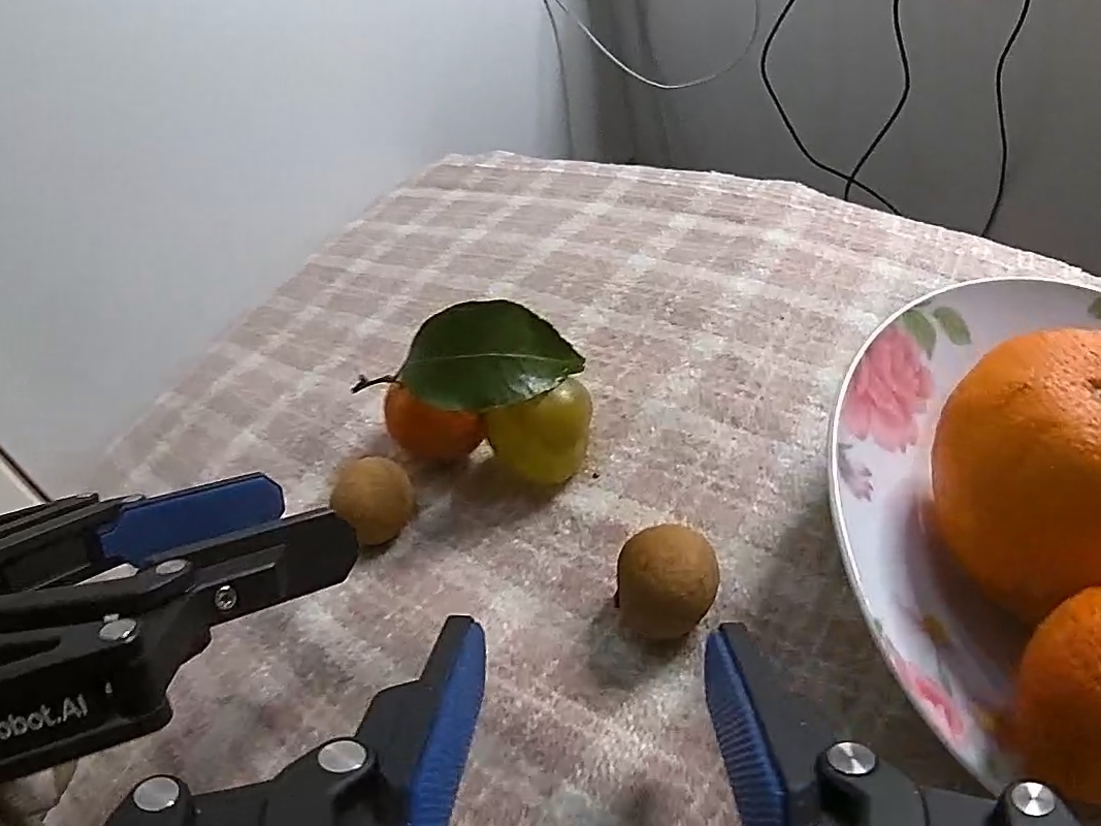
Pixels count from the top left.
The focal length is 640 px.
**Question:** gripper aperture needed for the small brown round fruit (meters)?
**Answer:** 0.024

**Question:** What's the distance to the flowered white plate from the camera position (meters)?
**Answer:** 0.158

